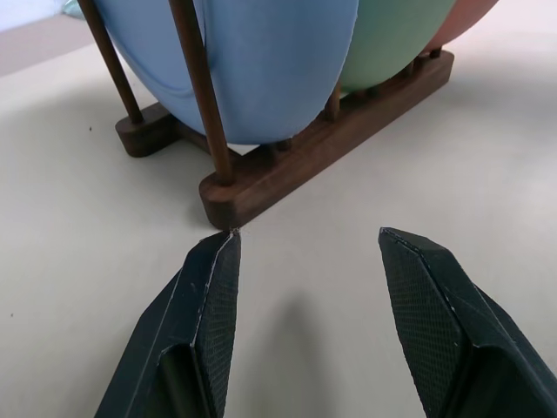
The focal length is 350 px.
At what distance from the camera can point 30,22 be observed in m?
0.511

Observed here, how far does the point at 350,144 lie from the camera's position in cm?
20.6

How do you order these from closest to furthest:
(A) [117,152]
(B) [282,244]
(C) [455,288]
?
(C) [455,288] < (B) [282,244] < (A) [117,152]

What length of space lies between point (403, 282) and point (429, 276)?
0.052ft

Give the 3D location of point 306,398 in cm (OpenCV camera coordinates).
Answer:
(0.9, 6.0, 10.9)

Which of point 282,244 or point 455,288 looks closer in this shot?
point 455,288

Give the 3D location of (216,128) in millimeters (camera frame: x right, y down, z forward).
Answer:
(-26, -34, 143)

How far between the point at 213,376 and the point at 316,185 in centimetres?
13.8

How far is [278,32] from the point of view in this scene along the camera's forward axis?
10.6 cm

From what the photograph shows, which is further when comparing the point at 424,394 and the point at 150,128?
the point at 150,128

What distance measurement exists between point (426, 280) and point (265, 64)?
87mm

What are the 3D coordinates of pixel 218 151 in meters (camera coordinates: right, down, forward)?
(-0.027, -0.026, 0.151)

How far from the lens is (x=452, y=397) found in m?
0.064

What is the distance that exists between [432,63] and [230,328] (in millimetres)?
232

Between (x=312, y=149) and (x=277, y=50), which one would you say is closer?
(x=277, y=50)

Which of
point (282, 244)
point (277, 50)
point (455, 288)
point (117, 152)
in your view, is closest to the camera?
point (455, 288)

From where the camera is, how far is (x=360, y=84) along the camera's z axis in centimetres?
19.5

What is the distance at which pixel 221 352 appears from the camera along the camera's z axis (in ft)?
0.241

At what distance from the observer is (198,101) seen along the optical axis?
0.134 m

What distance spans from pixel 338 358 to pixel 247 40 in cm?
11.2

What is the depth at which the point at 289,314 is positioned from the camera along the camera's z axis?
13.2cm

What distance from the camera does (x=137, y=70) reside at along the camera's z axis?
180 mm

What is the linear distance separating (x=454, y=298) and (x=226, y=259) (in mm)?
52
